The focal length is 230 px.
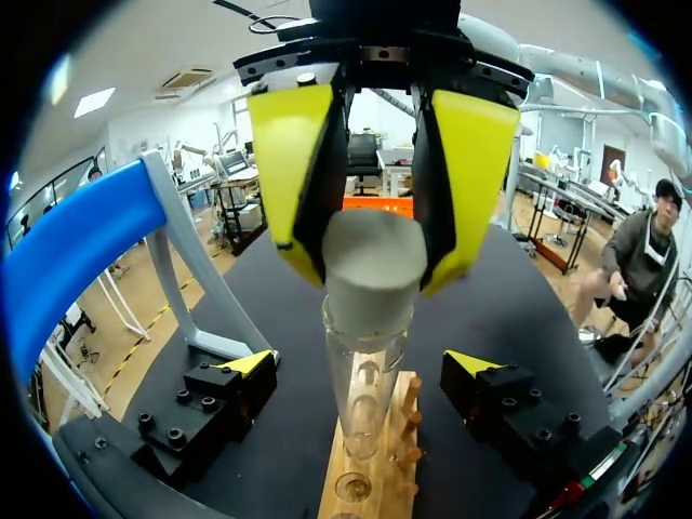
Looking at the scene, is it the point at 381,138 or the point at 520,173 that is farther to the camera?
the point at 381,138

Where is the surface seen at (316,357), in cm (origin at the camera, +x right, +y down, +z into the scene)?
(-5.2, 10.9, 27.2)

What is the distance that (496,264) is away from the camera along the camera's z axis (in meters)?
0.42

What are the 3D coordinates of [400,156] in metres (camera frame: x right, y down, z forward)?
(0.410, -1.086, 1.961)

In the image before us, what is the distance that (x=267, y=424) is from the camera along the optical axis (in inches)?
7.62

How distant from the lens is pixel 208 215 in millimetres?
3338

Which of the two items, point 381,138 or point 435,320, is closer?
point 435,320

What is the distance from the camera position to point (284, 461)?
0.525ft

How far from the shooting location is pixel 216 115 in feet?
13.26

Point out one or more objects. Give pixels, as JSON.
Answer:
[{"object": "tube", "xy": [366, 374]}, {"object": "stopper", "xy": [373, 261]}]

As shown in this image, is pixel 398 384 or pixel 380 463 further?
pixel 398 384

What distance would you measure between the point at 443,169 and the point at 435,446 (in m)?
0.24

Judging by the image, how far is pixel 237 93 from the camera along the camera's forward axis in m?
3.69

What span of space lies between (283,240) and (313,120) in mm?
41

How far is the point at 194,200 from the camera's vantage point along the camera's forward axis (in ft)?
11.93

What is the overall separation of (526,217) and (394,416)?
3712 mm

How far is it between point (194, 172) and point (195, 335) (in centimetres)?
345.2

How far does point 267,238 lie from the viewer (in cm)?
56.2
